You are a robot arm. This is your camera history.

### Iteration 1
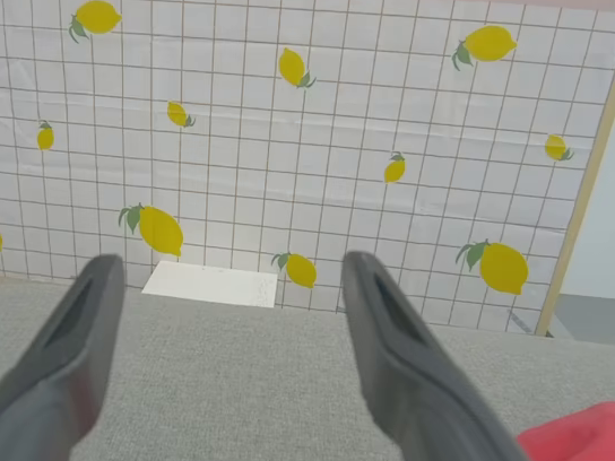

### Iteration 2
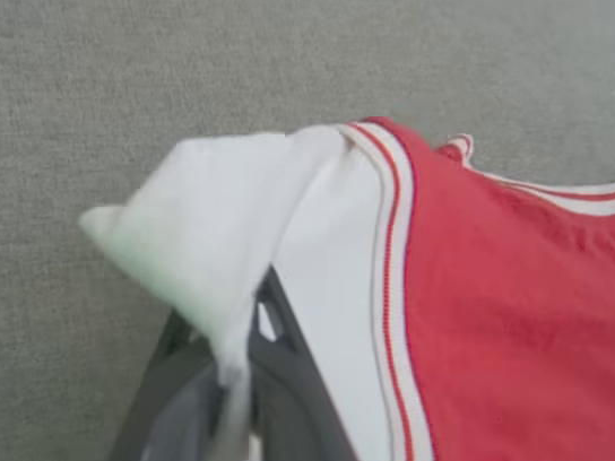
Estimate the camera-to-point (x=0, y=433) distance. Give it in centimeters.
From where the picture was taken, point (x=0, y=433) is about 13.4 centimetres away.

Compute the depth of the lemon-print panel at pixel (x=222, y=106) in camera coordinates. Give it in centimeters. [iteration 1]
Measured from the camera, the lemon-print panel at pixel (x=222, y=106) is 87.1 centimetres away.

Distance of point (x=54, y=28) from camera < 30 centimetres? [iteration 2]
yes

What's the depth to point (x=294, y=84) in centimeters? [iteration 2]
Measured from the camera, point (x=294, y=84) is 22.8 centimetres away.

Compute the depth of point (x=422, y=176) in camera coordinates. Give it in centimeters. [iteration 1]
Point (x=422, y=176) is at a depth of 92.3 centimetres.

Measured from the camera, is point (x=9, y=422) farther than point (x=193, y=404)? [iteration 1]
no

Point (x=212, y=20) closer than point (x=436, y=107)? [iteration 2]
yes

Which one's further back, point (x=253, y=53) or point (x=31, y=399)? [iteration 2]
Of the two, point (x=253, y=53) and point (x=31, y=399), the farther is point (x=253, y=53).

